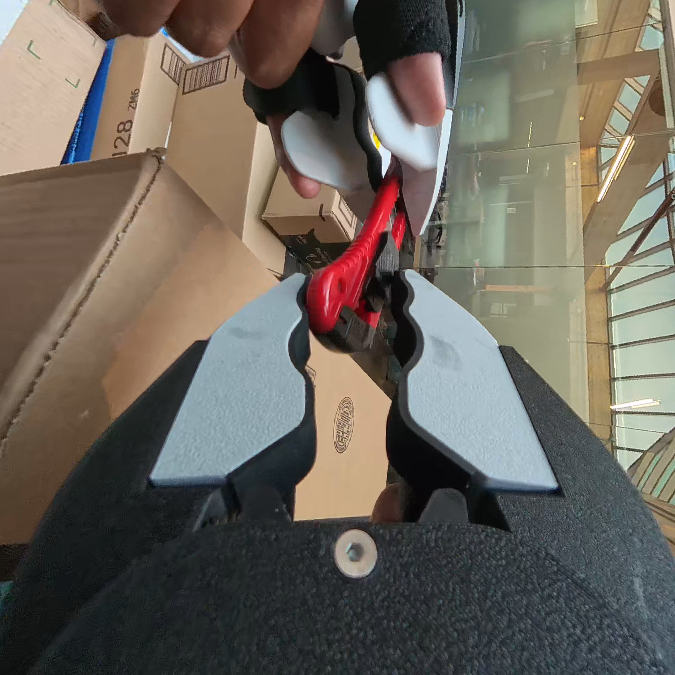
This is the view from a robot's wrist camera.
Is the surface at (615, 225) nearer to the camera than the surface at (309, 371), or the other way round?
the surface at (309, 371)
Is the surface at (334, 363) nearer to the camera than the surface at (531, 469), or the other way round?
the surface at (531, 469)
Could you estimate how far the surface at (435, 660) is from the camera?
4.4 cm
